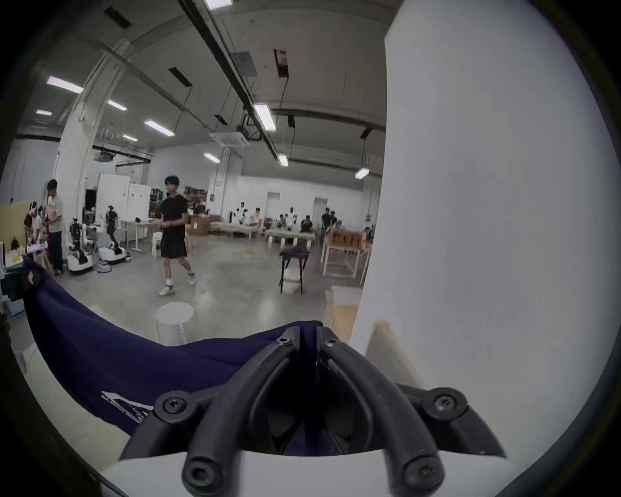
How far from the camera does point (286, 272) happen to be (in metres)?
3.085

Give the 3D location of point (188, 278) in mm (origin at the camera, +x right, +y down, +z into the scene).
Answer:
(-1929, 464, 2484)

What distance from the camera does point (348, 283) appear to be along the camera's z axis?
373.9 centimetres

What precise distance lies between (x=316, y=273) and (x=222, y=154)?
6.355 m

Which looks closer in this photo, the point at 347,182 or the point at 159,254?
the point at 159,254

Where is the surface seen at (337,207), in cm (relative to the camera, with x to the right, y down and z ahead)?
(103.0, -159.2, 695.2)

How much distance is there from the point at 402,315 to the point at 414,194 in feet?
1.634

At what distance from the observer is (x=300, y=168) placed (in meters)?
6.881

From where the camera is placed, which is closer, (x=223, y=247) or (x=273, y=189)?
(x=223, y=247)

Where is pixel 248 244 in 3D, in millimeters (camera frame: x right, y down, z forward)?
(-2067, -144, 5919)

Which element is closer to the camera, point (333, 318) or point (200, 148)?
point (333, 318)

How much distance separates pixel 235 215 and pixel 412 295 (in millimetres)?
7066

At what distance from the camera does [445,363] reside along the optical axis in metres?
0.337

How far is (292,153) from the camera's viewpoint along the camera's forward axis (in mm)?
7128

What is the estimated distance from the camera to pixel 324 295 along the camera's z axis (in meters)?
3.007

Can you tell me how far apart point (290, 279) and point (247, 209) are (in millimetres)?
4821

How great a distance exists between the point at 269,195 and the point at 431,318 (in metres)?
7.016

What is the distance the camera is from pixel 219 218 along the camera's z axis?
6592 millimetres

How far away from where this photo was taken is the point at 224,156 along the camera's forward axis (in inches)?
256.43

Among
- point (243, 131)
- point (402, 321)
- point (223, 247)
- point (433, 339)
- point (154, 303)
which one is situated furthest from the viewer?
point (223, 247)

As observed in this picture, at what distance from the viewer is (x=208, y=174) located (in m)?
6.499

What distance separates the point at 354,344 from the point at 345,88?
19.078 ft

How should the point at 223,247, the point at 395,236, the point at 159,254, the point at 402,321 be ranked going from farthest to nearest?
the point at 223,247 > the point at 159,254 > the point at 395,236 > the point at 402,321
